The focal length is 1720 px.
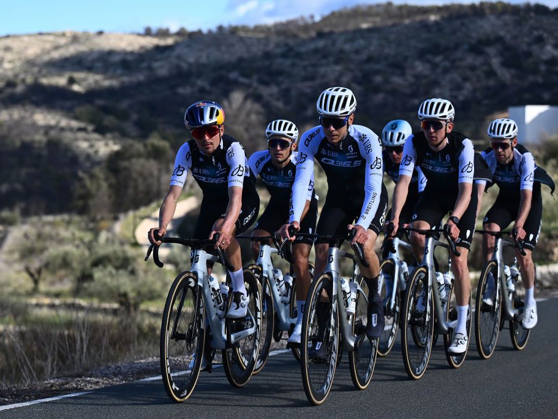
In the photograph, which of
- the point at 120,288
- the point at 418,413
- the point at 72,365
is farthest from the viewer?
the point at 120,288

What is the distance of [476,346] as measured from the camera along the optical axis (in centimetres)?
1739

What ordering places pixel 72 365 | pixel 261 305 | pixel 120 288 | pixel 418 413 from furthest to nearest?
pixel 120 288 → pixel 72 365 → pixel 261 305 → pixel 418 413

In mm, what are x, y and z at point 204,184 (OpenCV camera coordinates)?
(-621, -205, 14429)

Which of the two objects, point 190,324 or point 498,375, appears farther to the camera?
point 498,375

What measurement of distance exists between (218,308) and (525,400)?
2561 mm

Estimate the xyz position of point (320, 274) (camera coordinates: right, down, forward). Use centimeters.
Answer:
(31, 49, 1302)

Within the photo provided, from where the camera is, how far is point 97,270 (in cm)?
6724

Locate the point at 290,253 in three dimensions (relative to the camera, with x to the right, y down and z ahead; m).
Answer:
(0.10, 0.36, 14.25)

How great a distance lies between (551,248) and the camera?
124 ft

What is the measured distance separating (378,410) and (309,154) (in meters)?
2.46

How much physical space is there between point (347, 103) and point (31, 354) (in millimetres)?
10820

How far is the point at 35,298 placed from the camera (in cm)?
6955

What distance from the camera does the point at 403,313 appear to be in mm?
14665

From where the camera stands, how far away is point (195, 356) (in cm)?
1316

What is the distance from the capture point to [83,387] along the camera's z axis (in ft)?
49.5

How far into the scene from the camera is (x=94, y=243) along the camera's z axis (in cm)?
7780

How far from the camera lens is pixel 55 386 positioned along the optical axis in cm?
1522

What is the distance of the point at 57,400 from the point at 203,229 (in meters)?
1.91

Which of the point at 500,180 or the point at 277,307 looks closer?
the point at 277,307

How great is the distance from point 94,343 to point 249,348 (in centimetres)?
843

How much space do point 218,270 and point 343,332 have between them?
51.8m

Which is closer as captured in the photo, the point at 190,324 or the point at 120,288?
the point at 190,324
